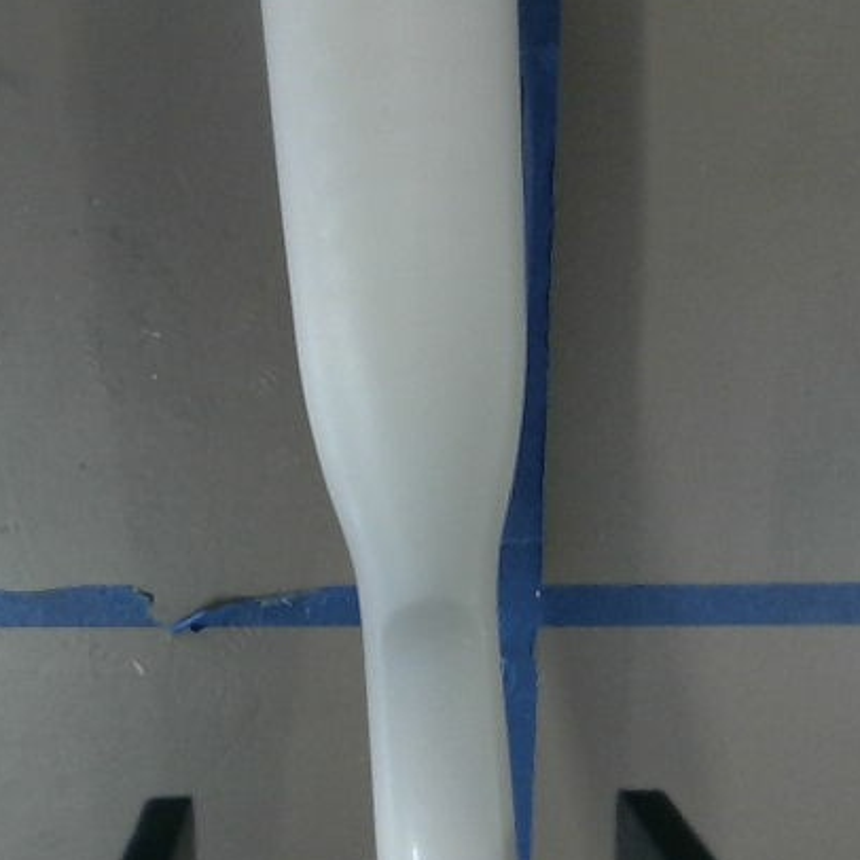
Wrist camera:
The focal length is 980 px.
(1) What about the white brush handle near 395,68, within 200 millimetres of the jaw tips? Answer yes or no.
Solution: Yes.
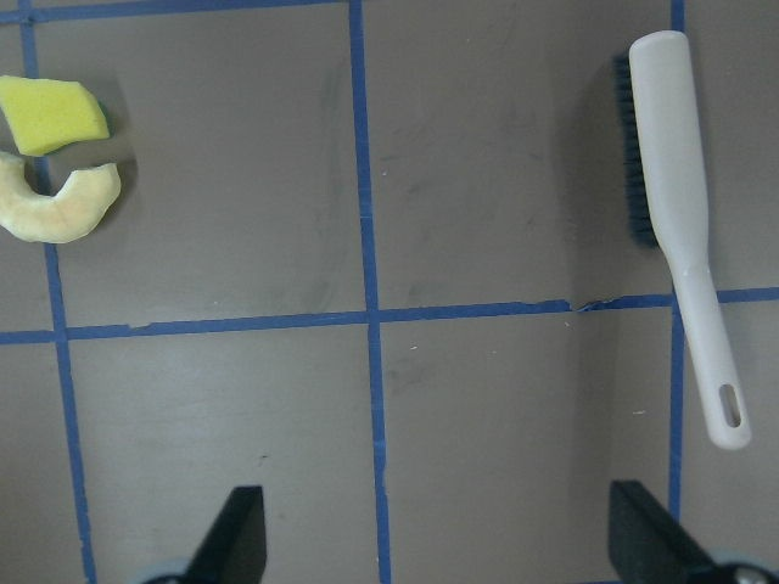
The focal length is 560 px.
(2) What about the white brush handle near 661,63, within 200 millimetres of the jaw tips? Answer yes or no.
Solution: No.
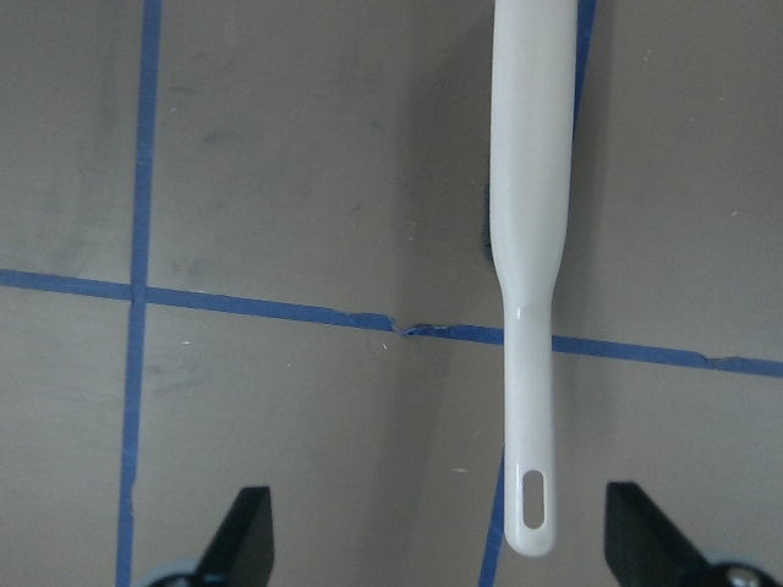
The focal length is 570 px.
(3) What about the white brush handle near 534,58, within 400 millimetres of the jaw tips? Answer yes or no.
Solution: Yes.
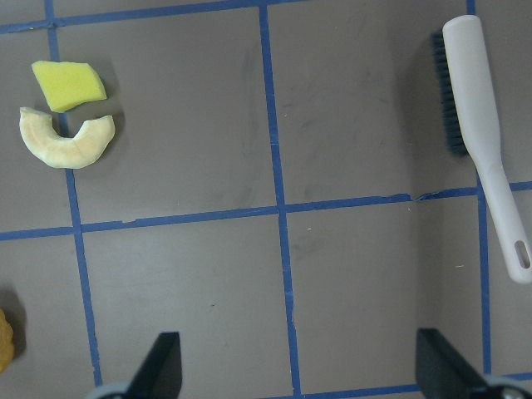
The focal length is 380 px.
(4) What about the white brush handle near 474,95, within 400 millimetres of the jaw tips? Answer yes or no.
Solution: Yes.
